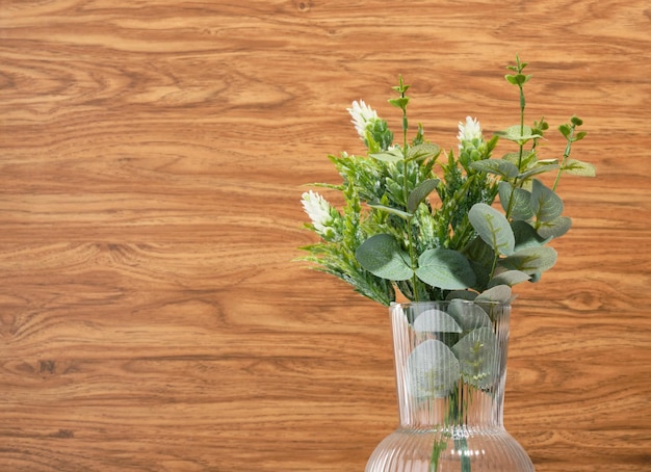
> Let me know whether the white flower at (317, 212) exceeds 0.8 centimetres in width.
yes
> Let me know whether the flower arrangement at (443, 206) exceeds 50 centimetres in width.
no
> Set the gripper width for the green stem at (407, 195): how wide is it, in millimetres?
about 3 millimetres
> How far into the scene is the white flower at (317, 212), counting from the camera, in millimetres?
about 1062 millimetres
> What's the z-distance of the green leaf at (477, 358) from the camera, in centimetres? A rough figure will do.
about 103 centimetres
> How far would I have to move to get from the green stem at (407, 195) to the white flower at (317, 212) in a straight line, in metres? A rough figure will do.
about 0.07 metres
